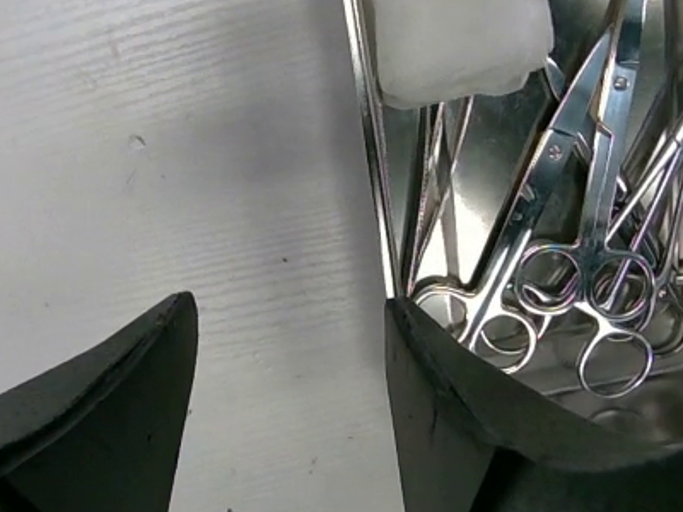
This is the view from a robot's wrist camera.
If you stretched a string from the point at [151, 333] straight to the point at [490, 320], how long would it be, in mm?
The distance is about 184 millimeters.
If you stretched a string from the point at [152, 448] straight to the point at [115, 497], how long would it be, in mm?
The distance is about 20 millimeters.
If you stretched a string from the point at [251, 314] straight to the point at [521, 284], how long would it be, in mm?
The distance is about 107 millimeters.
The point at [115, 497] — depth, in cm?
9.3 centimeters.
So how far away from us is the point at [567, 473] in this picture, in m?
Roughly 0.044 meters.
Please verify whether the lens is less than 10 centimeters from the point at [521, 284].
No
